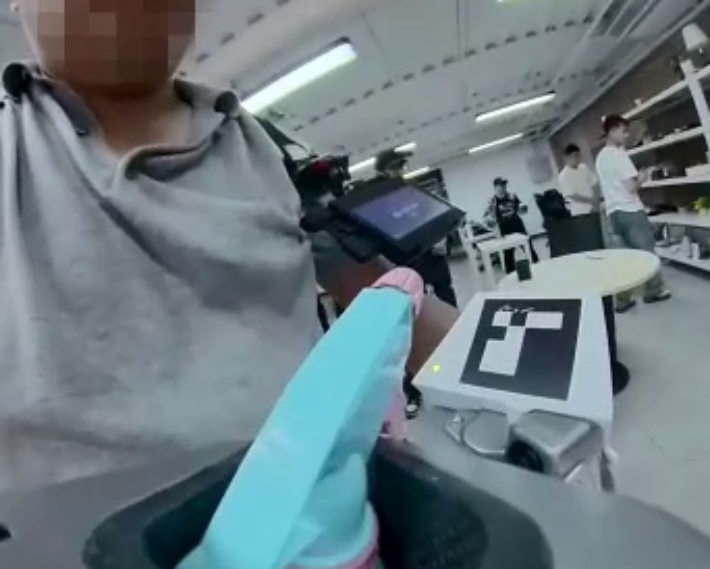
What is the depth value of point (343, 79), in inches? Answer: about 108.9in
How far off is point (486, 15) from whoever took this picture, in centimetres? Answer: about 218.1cm
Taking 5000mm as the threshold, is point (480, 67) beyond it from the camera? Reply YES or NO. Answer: NO
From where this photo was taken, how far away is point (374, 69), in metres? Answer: about 2.725m
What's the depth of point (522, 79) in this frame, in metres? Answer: about 3.721m
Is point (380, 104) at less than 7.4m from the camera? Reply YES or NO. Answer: YES
